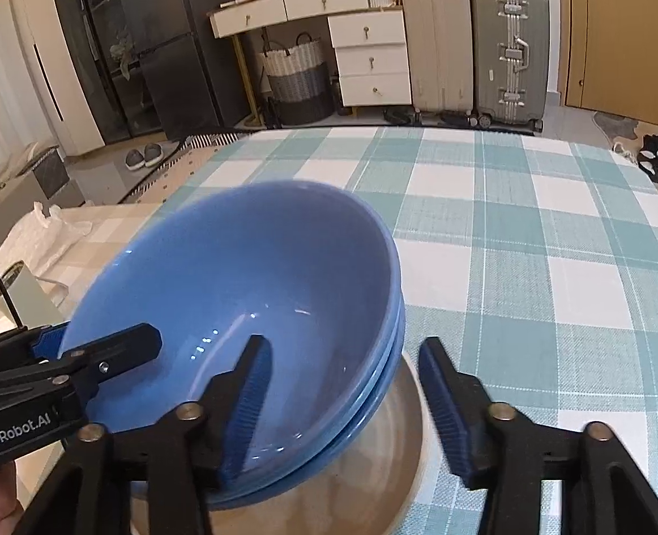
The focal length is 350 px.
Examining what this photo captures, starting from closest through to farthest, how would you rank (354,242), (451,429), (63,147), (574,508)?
(574,508) < (451,429) < (354,242) < (63,147)

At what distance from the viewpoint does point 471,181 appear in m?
0.433

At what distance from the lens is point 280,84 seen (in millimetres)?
1892

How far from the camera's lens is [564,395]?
0.215 meters

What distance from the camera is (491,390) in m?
0.236

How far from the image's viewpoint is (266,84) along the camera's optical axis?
2202 millimetres

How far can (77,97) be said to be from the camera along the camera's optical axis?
235.6 cm

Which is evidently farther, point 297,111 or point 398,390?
point 297,111

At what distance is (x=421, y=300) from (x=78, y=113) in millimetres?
3680

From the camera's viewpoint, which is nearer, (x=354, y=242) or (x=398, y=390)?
(x=354, y=242)

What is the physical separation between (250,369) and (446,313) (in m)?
0.230

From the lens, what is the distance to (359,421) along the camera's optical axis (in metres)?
0.121

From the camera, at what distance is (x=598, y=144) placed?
142.6 centimetres

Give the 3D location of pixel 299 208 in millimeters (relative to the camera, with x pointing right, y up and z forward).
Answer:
(-18, 35, 208)

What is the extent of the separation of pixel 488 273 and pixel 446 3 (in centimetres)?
166.3

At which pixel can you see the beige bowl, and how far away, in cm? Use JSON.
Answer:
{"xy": [329, 508], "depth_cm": 17.9}

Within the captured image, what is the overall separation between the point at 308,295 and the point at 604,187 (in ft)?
1.525

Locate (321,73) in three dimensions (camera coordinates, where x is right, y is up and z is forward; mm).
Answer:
(-54, 1187, 1904)
